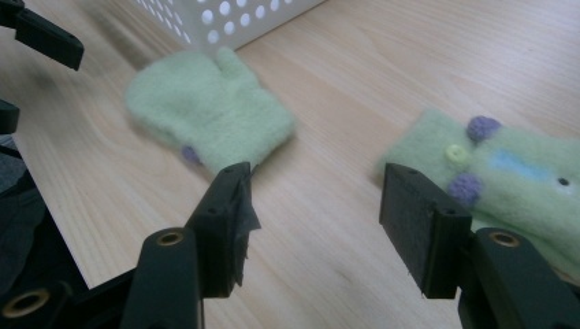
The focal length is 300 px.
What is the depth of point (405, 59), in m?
0.223
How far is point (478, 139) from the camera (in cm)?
16.2
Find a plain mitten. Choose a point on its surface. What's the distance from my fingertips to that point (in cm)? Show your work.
Where the fingertips would meet: pixel (313, 181), depth ≈ 11.2 cm
Plain mitten: pixel (208, 117), depth ≈ 17.7 cm
Ahead = object depth - fingertip depth = 17.7 - 11.2 = 6.5 cm
Right of the fingertips ≈ -5.7 cm
Down from the fingertips ≈ -3.5 cm
Distance = √(ahead² + right² + down²) = √(6.5² + (-5.7)² + (-3.5)²) = 9.3 cm
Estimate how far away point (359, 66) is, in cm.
22.3
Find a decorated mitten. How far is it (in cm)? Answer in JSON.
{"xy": [520, 178], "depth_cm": 14.0}
